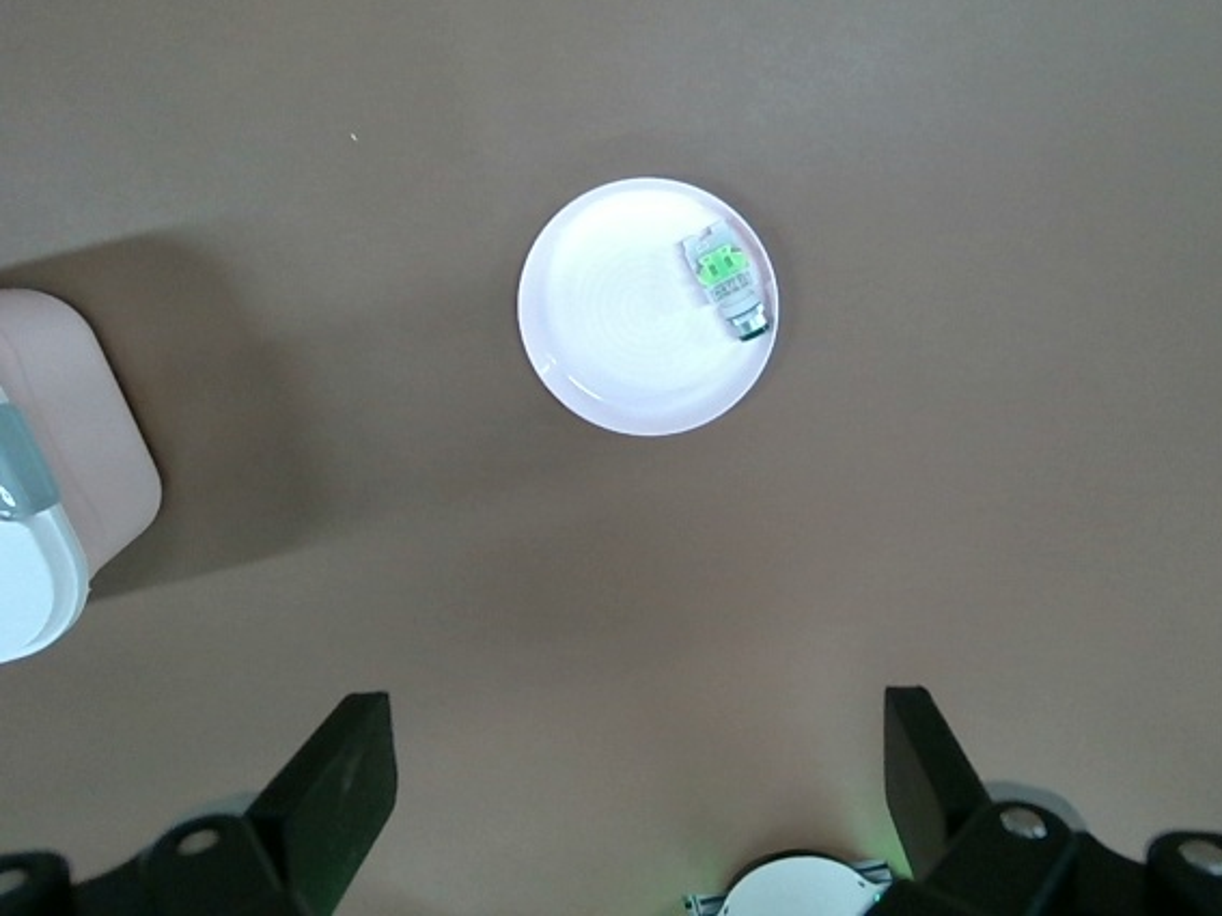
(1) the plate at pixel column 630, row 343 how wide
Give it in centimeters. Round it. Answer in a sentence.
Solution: Side to side, the width of the plate at pixel column 630, row 343 is about 18 centimeters.
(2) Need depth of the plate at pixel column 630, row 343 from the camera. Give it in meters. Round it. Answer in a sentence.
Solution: The plate at pixel column 630, row 343 has a depth from the camera of 0.61 meters.
